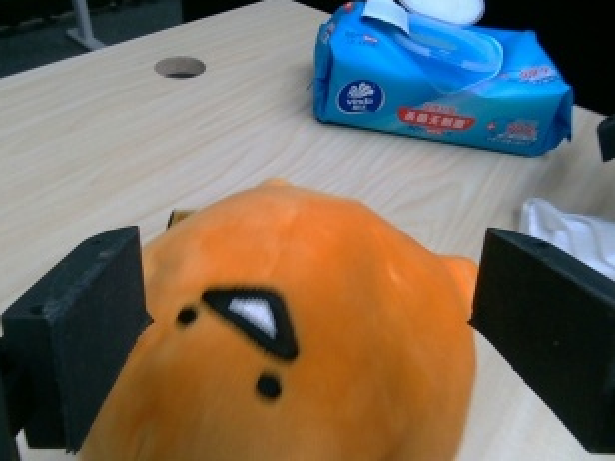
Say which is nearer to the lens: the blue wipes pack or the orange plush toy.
orange plush toy

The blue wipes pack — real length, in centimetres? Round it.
20

